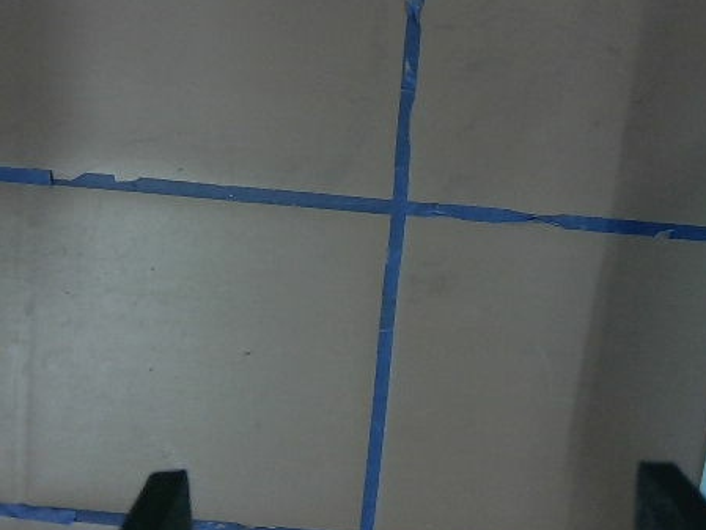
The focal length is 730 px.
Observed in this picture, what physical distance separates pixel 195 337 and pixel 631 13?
14.15 inches

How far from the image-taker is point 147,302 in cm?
50.2

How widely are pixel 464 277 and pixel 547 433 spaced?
126mm

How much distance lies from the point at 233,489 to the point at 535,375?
22.6 cm

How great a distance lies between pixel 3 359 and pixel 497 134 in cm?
37.0

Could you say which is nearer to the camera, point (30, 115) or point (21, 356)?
point (30, 115)

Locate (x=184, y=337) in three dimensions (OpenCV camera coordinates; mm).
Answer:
(-115, 49, 506)

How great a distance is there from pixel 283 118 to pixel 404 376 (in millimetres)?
194

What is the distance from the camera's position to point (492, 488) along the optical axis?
1.724 ft

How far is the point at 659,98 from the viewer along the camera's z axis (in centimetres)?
47.2

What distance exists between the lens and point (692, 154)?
0.48m

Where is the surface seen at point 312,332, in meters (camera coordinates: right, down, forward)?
(-0.028, 0.046, 0.505)

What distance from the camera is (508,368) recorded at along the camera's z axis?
50.8 cm

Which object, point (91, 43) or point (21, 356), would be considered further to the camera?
point (21, 356)

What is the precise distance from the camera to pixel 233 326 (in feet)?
1.66

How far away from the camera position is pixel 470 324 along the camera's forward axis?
503 mm

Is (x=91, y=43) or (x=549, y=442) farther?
(x=549, y=442)

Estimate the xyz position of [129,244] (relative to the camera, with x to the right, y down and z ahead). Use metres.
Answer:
(-0.151, -0.014, 0.494)

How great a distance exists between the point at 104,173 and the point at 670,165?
0.38 meters

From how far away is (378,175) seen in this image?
1.587 ft

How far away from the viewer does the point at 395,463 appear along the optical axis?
1.714 ft
